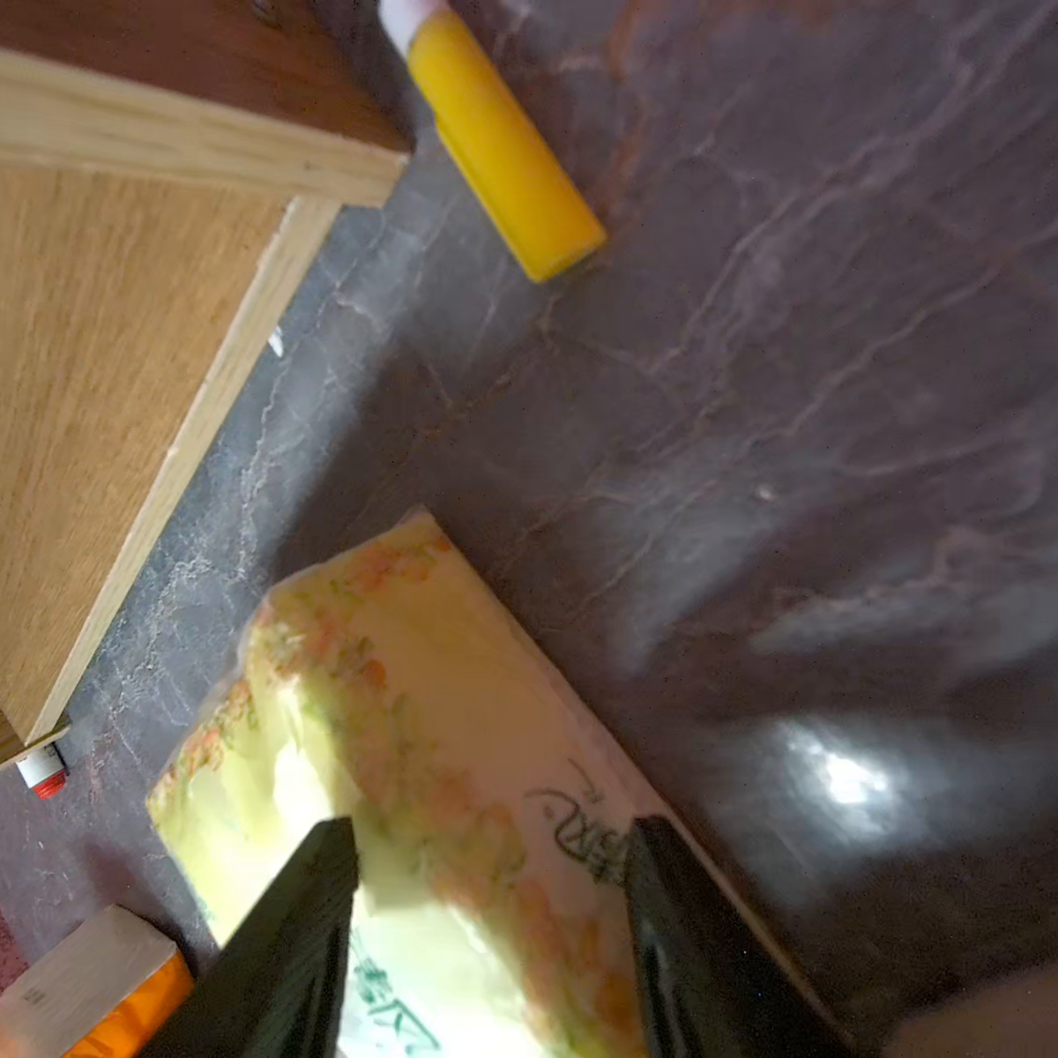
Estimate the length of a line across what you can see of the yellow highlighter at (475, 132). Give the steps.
Actual size ≈ 1.3 cm
Edges: (448, 151), (518, 104)
Apparent size = √((518 - 448)² + (151 - 104)²) = 84 px
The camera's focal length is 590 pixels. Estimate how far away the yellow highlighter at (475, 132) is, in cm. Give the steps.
Distance from the camera = focal length · actual size / apparent size = 590 · 1.3 / 84 = 9.1 cm
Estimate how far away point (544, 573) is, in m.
0.120
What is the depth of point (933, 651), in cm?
8.7
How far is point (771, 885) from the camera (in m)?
0.112
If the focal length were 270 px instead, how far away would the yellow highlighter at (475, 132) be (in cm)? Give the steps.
Distance from the camera = focal length · actual size / apparent size = 270 · 1.3 / 84 = 4.2 cm
